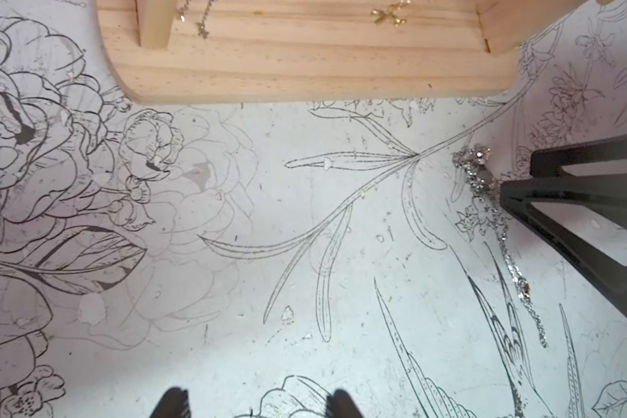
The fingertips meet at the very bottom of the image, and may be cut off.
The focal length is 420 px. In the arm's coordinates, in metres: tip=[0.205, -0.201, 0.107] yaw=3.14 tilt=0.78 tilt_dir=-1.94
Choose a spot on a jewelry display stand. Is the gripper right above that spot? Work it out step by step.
Jewelry display stand: pixel (299, 45)
Where the gripper would land: (185, 351)
Error right in the image ≈ 0.053 m
Error up in the image ≈ 0.143 m
Image right, in the arm's axes = (cos(yaw), sin(yaw)) = (cos(3.14), sin(3.14)) = (-1.000, 0.002)
Image up, in the arm's axes = (-sin(yaw), cos(yaw)) = (-0.002, -1.000)
Move = error right × image right + error up × image up = 0.053 × (-1.000, 0.002) + 0.143 × (-0.002, -1.000) = (-0.053, -0.143) m
Goal = tip + move = (0.205, -0.201) + (-0.053, -0.143) = (0.152, -0.344) m
Distance to move = √((-0.053)² + (-0.143)²) = 0.153 m
Lined up (within 0.02 m)? 0.153 ≥ 0.02, so no
